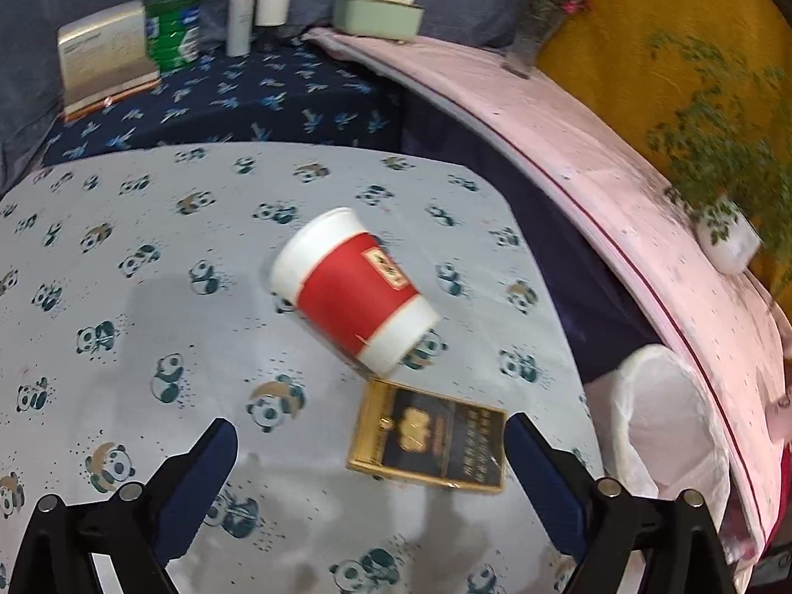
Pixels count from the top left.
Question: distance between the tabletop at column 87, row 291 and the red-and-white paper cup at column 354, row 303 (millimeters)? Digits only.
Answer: 213

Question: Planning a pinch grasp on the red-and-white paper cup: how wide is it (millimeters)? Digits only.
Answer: 60

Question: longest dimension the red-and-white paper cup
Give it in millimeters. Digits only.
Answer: 90

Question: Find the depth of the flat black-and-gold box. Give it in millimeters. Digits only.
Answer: 181

